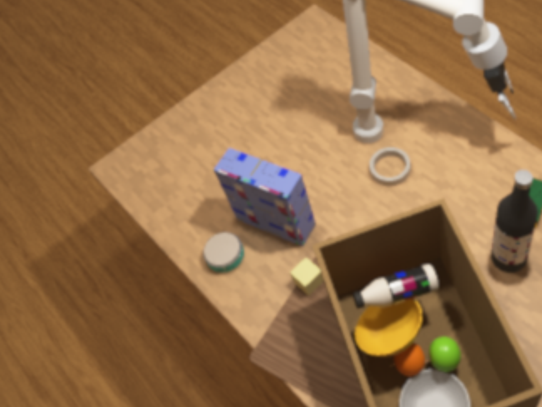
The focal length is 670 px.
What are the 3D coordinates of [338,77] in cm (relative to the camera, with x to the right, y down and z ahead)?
(17.7, -32.8, 173.1)

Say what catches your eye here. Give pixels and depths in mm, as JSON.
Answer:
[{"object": "box", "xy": [266, 196], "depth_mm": 1367}, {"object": "can", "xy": [223, 252], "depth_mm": 1484}, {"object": "block", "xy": [306, 277], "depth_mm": 1394}, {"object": "bottle", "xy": [398, 288], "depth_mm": 1229}]

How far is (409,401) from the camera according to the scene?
4.101ft

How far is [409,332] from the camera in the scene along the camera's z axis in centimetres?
125.4

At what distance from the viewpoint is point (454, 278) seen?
52.62 inches

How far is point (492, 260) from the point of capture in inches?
53.82

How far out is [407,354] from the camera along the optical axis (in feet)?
4.055

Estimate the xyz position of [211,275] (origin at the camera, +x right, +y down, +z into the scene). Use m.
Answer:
(-0.125, 0.155, 1.500)

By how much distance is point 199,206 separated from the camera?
1.603m

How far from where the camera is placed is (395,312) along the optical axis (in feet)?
4.255

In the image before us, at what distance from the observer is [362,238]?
1.242m
